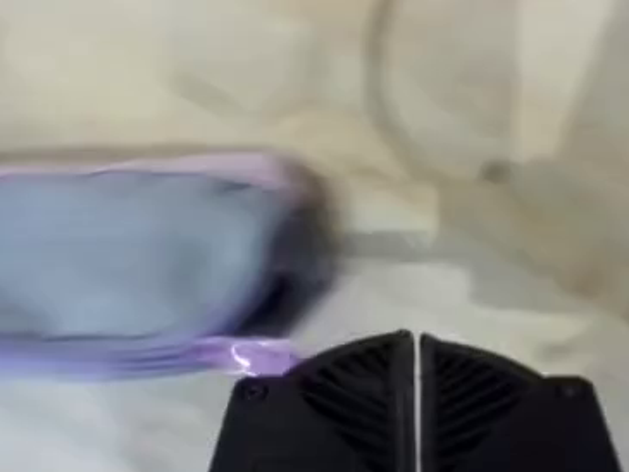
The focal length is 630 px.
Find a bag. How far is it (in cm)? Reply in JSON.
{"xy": [80, 269], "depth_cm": 24.8}
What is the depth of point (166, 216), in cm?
24.6
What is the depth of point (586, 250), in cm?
27.0
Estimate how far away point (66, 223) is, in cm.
25.3
